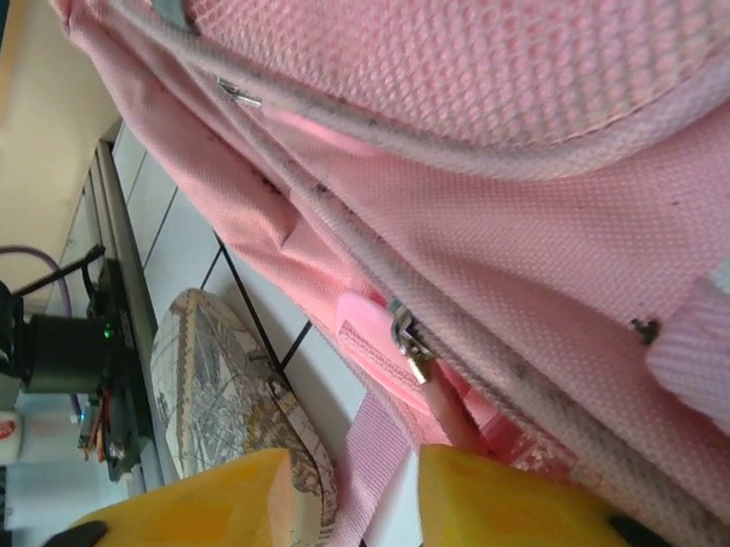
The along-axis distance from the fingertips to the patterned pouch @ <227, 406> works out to 0.08 m.
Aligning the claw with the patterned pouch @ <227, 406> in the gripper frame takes 0.05 m to the left and 0.05 m down.
